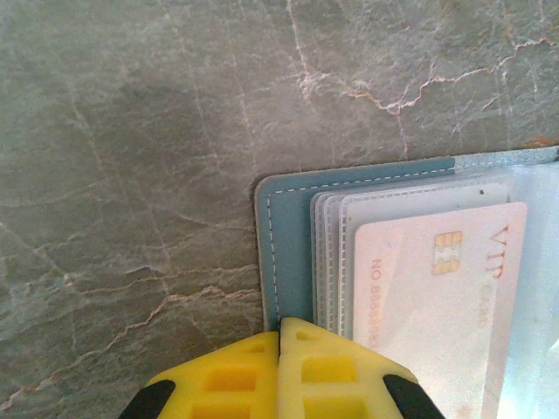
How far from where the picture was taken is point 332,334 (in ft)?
0.26

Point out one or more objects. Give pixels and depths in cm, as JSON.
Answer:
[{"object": "pale pink credit card", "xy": [428, 313], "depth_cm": 9.5}, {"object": "grey veined table", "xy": [132, 157], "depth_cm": 7.4}, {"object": "teal card holder", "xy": [286, 245], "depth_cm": 8.8}, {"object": "gold chip", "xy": [446, 252], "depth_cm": 9.3}]

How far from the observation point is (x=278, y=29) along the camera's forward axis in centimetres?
7.8

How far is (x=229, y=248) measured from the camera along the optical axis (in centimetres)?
8.6

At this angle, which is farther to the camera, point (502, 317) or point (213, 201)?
point (502, 317)

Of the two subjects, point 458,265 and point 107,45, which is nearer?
point 107,45

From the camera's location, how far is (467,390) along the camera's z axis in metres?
0.11

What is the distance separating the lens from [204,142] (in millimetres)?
78

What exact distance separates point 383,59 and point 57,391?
0.11 m

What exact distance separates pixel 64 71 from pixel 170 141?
0.94 inches

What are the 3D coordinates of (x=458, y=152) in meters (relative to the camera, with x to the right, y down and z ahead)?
(0.055, -0.017, 0.102)

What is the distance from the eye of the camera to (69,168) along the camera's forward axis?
71 mm

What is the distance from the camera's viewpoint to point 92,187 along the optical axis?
73 millimetres

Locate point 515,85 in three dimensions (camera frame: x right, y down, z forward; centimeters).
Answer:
(7.3, -3.8, 10.4)

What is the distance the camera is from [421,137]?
0.317 feet

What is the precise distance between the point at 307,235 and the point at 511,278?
6.9 centimetres

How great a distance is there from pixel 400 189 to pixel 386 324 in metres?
0.04

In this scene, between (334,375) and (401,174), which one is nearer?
(334,375)
